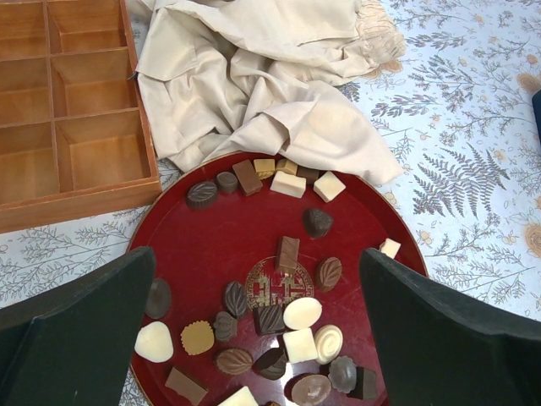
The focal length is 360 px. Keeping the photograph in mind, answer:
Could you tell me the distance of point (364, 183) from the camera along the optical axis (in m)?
0.403

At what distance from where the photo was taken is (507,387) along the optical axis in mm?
61

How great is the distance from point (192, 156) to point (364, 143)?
0.189 m

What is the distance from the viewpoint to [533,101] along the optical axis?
1.767 feet

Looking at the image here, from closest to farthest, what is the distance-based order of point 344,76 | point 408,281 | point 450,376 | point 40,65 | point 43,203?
point 450,376, point 408,281, point 43,203, point 40,65, point 344,76

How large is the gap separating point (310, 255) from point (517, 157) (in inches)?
13.09

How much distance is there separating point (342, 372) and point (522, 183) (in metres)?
0.353

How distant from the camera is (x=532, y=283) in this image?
0.419 meters

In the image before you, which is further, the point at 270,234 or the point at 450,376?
the point at 270,234

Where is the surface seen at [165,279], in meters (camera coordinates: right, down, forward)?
(-0.101, 0.073, 0.345)

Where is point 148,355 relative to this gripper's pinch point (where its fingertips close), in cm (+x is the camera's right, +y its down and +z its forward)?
(-9.8, 10.9, 15.4)

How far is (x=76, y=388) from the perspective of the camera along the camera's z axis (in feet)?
0.281

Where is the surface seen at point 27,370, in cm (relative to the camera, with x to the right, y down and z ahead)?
(-4.6, 3.2, 6.7)

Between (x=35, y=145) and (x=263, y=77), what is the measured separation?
0.829 feet

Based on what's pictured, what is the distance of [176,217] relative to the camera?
37.0cm

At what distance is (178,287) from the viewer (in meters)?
0.344

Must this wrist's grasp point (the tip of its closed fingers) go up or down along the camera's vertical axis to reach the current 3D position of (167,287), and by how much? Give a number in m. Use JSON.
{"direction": "down", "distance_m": 0.057}

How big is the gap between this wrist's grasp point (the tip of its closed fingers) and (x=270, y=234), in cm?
23.4

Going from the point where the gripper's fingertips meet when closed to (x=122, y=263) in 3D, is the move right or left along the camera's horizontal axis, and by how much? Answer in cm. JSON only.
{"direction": "left", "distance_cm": 4.3}

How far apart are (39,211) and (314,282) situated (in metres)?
0.270

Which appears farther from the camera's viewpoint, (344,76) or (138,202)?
(344,76)

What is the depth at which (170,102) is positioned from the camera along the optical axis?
1.272 feet

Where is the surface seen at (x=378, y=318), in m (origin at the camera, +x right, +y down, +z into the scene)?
(0.037, 0.040, 0.126)

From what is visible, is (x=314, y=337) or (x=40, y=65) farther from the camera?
(x=40, y=65)

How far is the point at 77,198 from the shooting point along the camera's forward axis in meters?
0.323

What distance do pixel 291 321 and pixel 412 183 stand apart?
9.14 inches

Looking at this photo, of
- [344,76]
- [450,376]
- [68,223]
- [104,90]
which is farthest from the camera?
[344,76]
